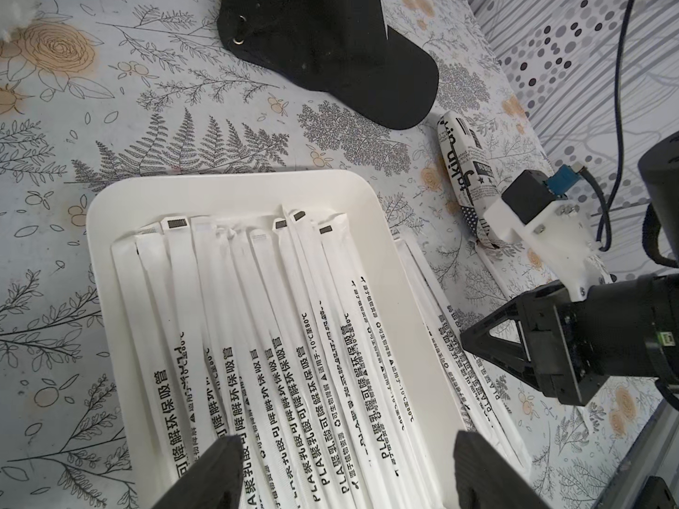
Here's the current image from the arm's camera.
The shallow white tray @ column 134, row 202 - up or down from the gripper axis in the wrist image?
Answer: up
How far is it, along the gripper's heading, from the fingertips to the shallow white tray?
Answer: 113 mm
Sideways distance, fingertips to the shallow white tray?
Answer: left by 119 mm
